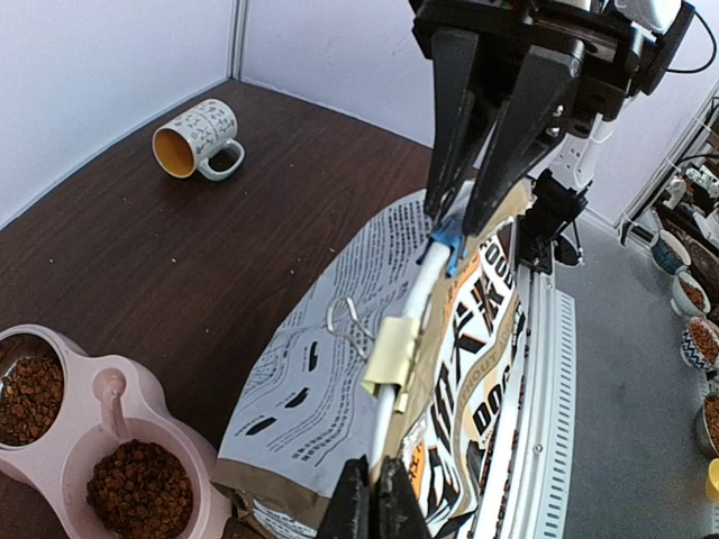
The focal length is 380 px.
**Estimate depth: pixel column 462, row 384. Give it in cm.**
22.2 cm.

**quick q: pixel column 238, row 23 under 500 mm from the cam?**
Nope.

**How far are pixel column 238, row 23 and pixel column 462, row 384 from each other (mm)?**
904 mm.

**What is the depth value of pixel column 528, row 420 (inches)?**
15.8 in.

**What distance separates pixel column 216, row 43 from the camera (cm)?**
69.8 cm.

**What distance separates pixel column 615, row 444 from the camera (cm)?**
39.8 cm.

